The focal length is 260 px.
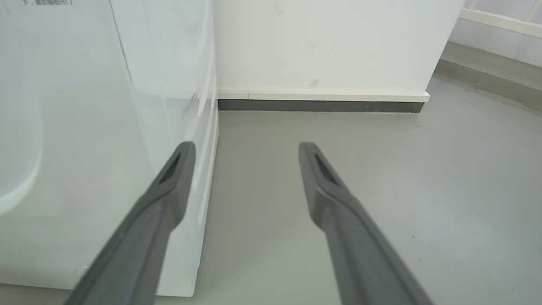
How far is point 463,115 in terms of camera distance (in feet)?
3.174

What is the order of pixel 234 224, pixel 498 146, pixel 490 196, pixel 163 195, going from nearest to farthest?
pixel 163 195
pixel 234 224
pixel 490 196
pixel 498 146

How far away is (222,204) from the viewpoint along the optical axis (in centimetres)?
61.8

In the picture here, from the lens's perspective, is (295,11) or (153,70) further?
(295,11)

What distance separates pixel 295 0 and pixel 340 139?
0.416 meters

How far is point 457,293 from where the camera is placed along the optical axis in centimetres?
51.5

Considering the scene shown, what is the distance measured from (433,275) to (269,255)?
0.311 m

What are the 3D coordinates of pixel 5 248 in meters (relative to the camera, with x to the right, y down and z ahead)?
(-0.358, 0.132, 0.317)

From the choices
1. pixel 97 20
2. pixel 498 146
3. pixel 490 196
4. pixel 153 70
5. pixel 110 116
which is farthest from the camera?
pixel 498 146

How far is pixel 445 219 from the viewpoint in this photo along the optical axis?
0.640 meters

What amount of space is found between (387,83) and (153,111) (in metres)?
0.828

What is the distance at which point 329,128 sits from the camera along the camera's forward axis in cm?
85.7

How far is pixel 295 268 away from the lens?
0.524 m

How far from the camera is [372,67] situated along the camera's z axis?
826 millimetres

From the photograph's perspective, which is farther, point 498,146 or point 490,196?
point 498,146

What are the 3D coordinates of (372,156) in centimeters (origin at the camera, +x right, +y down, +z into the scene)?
(28.2, 1.0, 77.7)

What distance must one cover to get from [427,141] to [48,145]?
924 mm

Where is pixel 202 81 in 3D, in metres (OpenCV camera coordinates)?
(-0.127, -0.131, 0.469)

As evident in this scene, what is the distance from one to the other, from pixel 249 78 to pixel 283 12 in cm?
21.9

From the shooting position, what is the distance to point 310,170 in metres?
0.097

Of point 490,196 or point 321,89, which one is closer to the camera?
point 490,196

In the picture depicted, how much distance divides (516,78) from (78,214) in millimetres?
1513

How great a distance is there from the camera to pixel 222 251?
0.535 m
